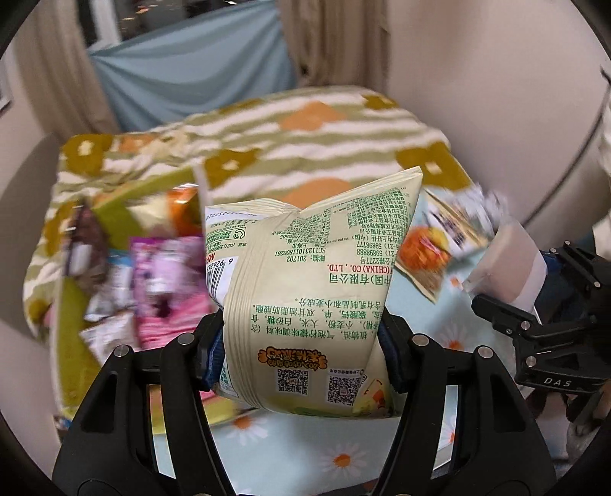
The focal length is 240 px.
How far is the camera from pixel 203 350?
0.071 meters

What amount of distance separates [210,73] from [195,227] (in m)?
1.311

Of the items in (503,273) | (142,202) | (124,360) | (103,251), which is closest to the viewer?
(124,360)

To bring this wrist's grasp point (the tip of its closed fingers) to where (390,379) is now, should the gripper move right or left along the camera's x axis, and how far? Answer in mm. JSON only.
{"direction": "right", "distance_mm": 31}

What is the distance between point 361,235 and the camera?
0.291ft

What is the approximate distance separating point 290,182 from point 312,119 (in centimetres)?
37.6

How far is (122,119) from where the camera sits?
103.9 cm

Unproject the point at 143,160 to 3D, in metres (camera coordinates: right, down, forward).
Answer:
(-0.683, -0.317, 0.795)

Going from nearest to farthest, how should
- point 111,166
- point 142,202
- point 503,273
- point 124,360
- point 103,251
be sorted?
point 124,360 → point 503,273 → point 103,251 → point 142,202 → point 111,166

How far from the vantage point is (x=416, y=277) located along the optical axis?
29.2 cm

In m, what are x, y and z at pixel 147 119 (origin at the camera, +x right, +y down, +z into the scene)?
(-1.015, -0.748, 1.134)

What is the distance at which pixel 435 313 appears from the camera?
0.273 m

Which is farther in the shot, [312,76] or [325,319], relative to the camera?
[312,76]

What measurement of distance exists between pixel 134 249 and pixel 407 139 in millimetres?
902

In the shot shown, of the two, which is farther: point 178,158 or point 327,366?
point 178,158

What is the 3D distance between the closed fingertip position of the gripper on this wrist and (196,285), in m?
0.182

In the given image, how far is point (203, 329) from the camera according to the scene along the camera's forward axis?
0.269 feet

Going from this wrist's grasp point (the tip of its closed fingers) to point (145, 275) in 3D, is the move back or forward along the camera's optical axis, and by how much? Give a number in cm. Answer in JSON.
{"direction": "forward", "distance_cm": 10.8}

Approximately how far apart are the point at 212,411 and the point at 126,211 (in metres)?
0.307

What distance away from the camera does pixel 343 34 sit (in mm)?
934

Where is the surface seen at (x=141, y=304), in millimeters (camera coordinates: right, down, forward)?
(-202, 86, 232)

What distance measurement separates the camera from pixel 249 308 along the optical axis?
78mm

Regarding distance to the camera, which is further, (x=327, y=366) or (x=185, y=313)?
(x=185, y=313)

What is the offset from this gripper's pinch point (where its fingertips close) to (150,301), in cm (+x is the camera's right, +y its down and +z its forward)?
(-18.3, 4.5, 9.9)

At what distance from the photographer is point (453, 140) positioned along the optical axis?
875mm

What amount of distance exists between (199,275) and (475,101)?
3.587 feet

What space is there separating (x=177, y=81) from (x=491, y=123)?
1631 mm
